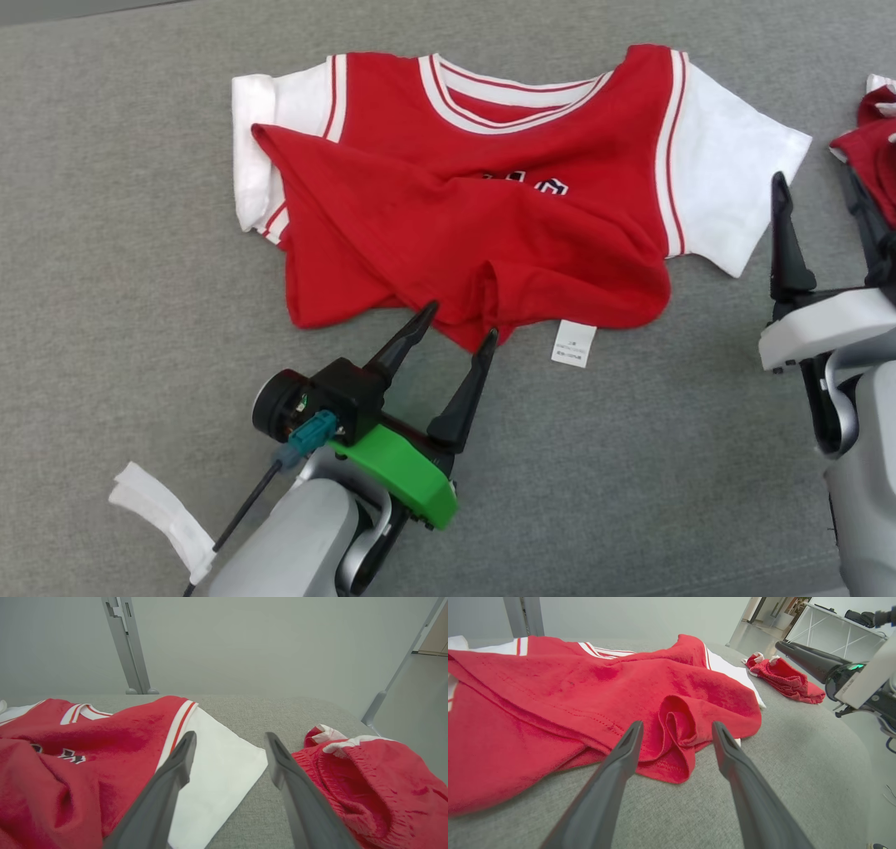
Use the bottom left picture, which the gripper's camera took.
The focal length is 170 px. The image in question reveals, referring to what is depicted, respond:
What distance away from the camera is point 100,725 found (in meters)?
0.18

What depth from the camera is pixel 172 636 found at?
52.7 cm

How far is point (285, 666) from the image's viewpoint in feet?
1.98

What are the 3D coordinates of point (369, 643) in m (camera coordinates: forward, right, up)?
(0.576, 0.510, 0.274)

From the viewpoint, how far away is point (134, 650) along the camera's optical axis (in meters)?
0.54

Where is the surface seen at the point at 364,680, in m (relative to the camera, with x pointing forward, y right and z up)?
(0.659, 0.557, 0.163)

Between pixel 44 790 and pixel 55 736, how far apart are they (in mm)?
83

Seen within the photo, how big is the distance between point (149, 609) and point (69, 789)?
0.52 metres

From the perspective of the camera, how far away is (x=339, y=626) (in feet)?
1.76

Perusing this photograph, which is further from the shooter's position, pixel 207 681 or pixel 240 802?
pixel 207 681

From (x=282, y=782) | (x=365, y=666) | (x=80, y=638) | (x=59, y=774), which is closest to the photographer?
(x=282, y=782)

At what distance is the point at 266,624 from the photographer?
523mm

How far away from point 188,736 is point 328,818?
7.4 centimetres

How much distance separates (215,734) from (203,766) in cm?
5.1

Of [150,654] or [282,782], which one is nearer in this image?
[282,782]

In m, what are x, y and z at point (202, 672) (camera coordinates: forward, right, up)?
(0.598, -0.070, 0.172)

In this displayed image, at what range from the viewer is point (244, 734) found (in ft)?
0.79

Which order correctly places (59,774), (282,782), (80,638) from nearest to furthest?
(282,782) → (59,774) → (80,638)

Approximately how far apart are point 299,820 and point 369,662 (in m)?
0.79

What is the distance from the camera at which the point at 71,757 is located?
177mm

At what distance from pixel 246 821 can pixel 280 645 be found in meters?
0.56

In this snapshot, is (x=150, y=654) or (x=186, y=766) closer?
(x=186, y=766)

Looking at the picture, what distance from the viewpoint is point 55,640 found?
1.632 feet
